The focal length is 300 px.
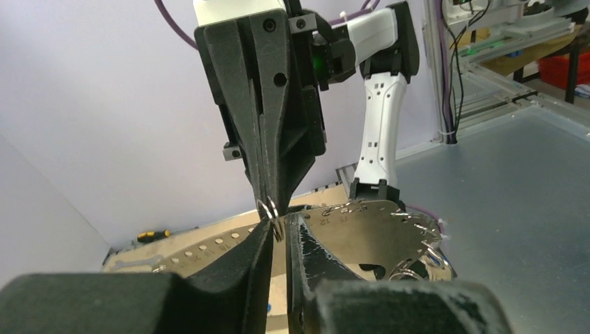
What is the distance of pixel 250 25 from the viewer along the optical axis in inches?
6.90

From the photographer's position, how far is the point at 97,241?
0.88 metres

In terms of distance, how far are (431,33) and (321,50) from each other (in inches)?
18.26

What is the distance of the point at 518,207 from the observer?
21.32 inches

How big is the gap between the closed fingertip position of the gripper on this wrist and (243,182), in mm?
699

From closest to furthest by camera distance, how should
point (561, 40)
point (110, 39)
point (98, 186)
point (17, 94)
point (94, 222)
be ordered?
point (110, 39), point (17, 94), point (98, 186), point (94, 222), point (561, 40)

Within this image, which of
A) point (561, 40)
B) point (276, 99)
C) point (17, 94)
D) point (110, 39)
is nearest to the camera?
point (276, 99)

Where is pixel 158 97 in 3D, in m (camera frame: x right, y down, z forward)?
(-0.329, -0.170, 0.696)

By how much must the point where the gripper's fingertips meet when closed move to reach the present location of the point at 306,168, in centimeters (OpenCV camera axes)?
(1.3, -2.5, 5.1)

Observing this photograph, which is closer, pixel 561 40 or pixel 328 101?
pixel 328 101

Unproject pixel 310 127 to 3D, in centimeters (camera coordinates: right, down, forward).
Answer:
(0.8, -2.9, 20.9)

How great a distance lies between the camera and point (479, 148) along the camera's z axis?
2.337ft

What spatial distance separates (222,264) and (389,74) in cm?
48.1

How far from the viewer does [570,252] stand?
0.45 meters

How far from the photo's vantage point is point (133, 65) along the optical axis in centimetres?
65.7

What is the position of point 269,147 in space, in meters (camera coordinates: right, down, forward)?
(-0.016, -0.012, 0.161)

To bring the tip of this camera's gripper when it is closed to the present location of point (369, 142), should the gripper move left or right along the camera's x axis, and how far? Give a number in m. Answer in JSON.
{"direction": "right", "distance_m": 0.125}

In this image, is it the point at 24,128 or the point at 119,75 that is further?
the point at 24,128

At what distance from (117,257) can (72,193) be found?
0.22 meters

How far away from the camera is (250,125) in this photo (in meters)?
0.17

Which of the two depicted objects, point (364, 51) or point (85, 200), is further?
point (85, 200)

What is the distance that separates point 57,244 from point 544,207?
3.578ft

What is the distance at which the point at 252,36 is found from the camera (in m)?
0.17

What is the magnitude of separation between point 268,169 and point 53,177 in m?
0.90

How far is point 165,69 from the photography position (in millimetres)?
665

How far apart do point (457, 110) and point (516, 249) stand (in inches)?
15.38

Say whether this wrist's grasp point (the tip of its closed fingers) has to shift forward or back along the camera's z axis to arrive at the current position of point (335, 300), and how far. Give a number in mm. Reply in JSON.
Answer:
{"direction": "back", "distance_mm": 115}
